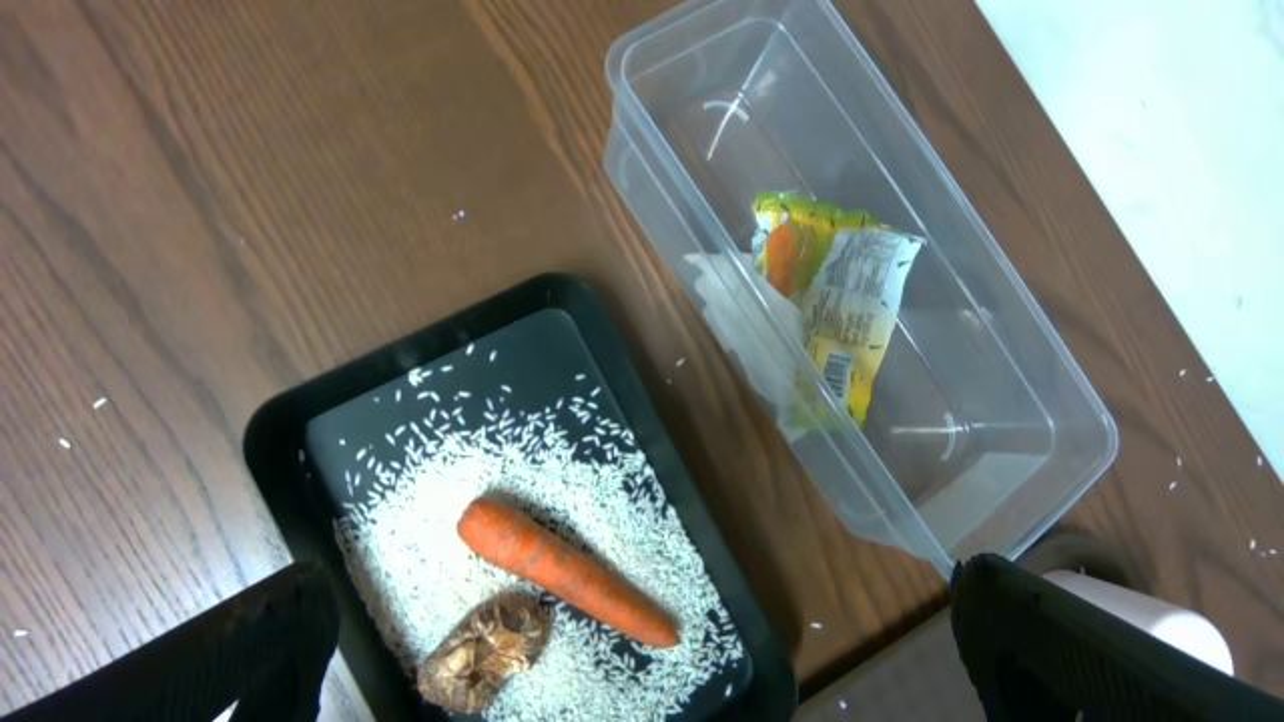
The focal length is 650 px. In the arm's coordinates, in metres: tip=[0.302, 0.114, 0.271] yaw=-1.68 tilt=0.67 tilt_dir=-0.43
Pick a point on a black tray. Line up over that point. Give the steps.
Black tray: pixel (305, 510)
Where the gripper would land: (520, 504)
Gap right in the picture: about -0.109 m
Gap up in the picture: about -0.003 m
Picture right, in the arm's axes = (cos(yaw), sin(yaw)) = (cos(-1.68), sin(-1.68)) = (-0.109, -0.994)
Picture up, in the arm's axes = (-sin(yaw), cos(yaw)) = (0.994, -0.109)
Move = gap right * picture right + gap up * picture up = -0.109 * (-0.109, -0.994) + (-0.003) * (0.994, -0.109) = (0.009, 0.109) m
New position = tip + move = (0.302, 0.114) + (0.009, 0.109) = (0.311, 0.223) m
Length of the move = sqrt(0.009^2 + 0.109^2) = 0.109 m
Already lined up (within 0.02 m)? 0.109 >= 0.02, so no
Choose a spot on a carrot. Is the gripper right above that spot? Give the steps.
Carrot: pixel (502, 532)
Where the gripper would land: (520, 504)
Gap right in the picture: about -0.011 m
Gap up in the picture: about -0.012 m
Picture right, in the arm's axes = (cos(yaw), sin(yaw)) = (cos(-1.68), sin(-1.68)) = (-0.109, -0.994)
Picture up, in the arm's axes = (-sin(yaw), cos(yaw)) = (0.994, -0.109)
Move = gap right * picture right + gap up * picture up = -0.011 * (-0.109, -0.994) + (-0.012) * (0.994, -0.109) = (-0.011, 0.012) m
New position = tip + move = (0.302, 0.114) + (-0.011, 0.012) = (0.291, 0.126) m
Length of the move = sqrt((-0.011)^2 + 0.012^2) = 0.016 m
Lined up (within 0.02 m)? 0.016 < 0.02, so yes
